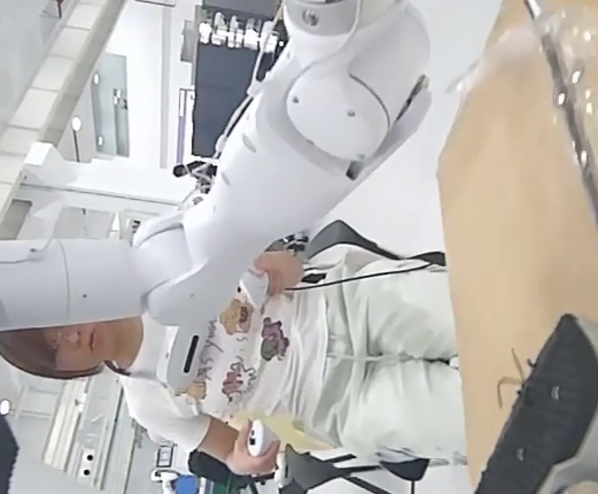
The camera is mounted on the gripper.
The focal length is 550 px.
Which object, the spot at (534,337) or the spot at (471,152), has more distance to the camera? Format: JSON
Answer: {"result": "spot at (471,152)"}
Tell me how far into the scene the spot at (55,126) sits, measured from the camera. Use m. No need to be exact. Format: JSON
Answer: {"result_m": 5.63}
What distance separates the spot at (356,287) from the camera, in m? No need to be exact. Format: JSON
Answer: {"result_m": 1.03}
Can you measure the spot at (55,126) to the spot at (356,287), in m? No need to be exact. Format: JSON
Answer: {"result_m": 5.46}
What is the direct line distance between the spot at (28,55) and the spot at (581,238), in m? No need to be exact. Format: JSON
Answer: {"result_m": 6.52}
Guess how far the spot at (581,238) is from the lens. Use m. No need to be exact. Format: JSON
Answer: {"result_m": 0.17}
I need to know: is the spot at (525,78) nearer the camera than the spot at (28,55) is? Format: JSON
Answer: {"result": true}
